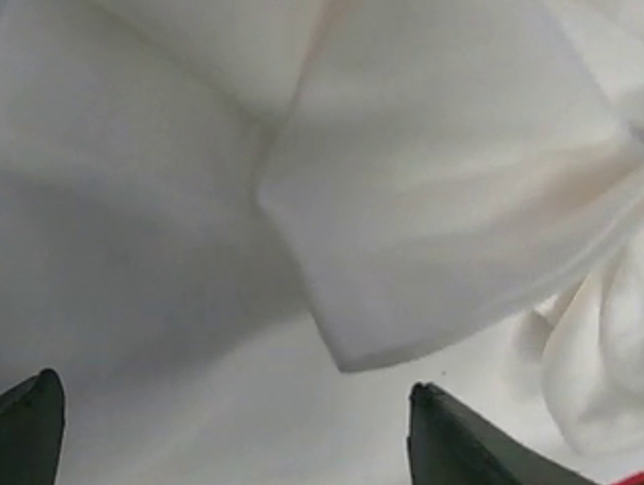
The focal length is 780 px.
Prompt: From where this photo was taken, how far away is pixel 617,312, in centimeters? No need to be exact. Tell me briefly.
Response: 21 cm or so.

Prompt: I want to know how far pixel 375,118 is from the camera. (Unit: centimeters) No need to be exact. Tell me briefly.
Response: Roughly 16 cm.

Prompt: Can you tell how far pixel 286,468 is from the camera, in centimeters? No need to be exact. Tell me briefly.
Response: The depth is 21 cm.

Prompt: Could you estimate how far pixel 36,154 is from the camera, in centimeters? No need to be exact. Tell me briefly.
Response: I'd say 14 cm.

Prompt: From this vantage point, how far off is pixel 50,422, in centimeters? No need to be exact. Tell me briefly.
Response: Its depth is about 14 cm.

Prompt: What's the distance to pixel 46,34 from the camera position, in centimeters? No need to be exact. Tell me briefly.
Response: Roughly 13 cm from the viewpoint.

